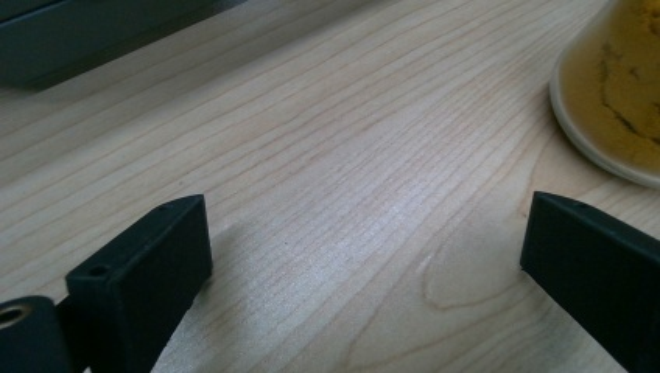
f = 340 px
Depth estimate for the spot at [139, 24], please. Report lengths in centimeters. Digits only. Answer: 12.5
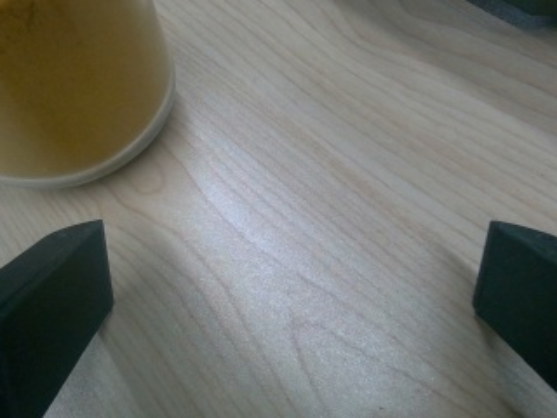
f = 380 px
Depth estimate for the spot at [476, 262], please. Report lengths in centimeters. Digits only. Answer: 8.8
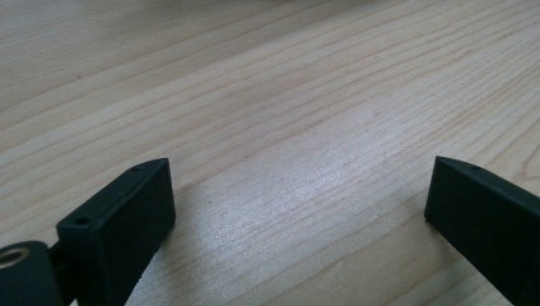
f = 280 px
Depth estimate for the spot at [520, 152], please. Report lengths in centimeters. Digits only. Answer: 11.4
